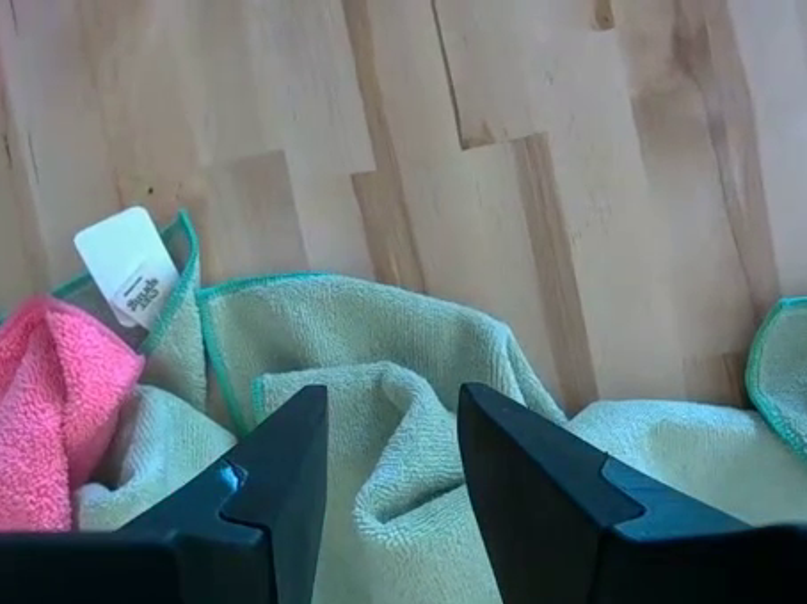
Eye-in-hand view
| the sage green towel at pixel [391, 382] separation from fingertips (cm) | 16.1 |
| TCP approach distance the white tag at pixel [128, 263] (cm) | 16.9 |
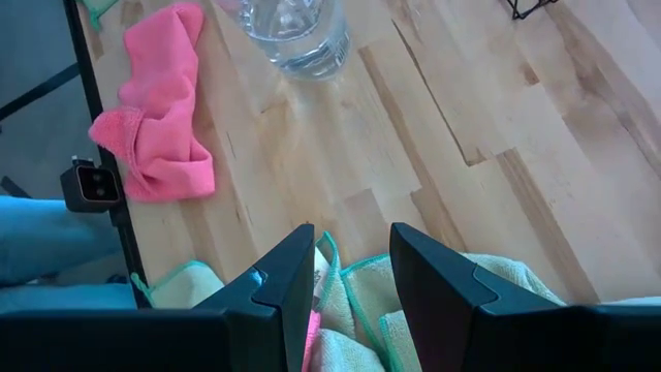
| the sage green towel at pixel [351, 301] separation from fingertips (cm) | 22.2 |
